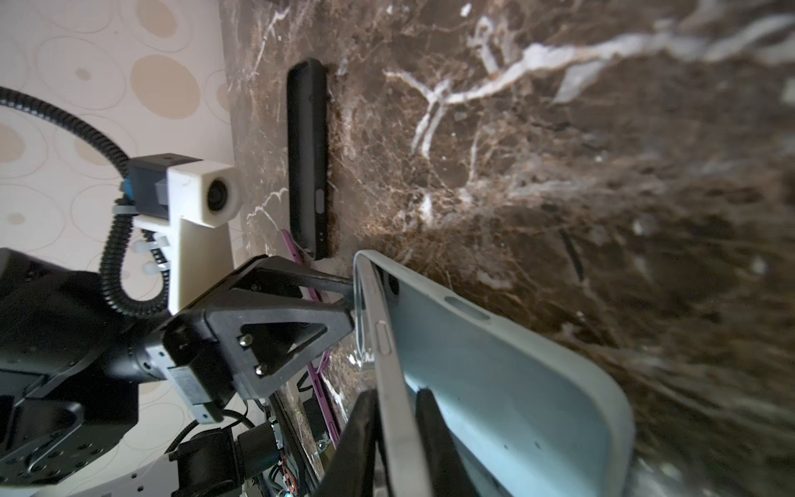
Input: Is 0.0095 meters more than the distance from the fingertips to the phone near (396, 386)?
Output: no
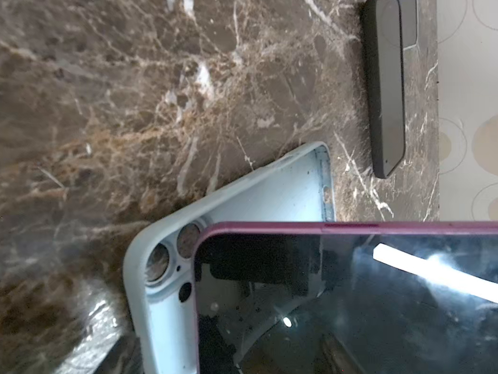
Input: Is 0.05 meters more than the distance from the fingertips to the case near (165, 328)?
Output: yes
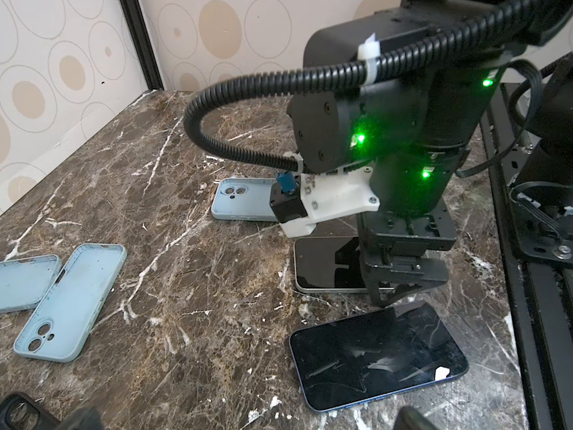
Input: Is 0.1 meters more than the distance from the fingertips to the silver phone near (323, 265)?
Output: no
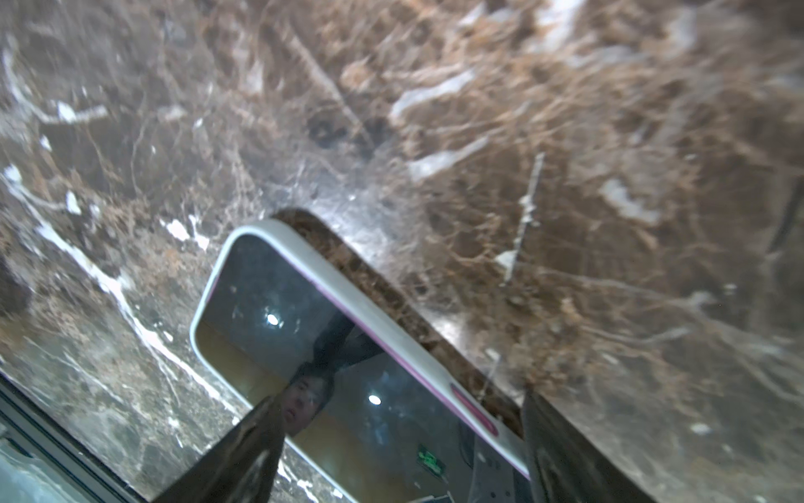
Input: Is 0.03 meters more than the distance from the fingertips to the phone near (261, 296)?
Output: no
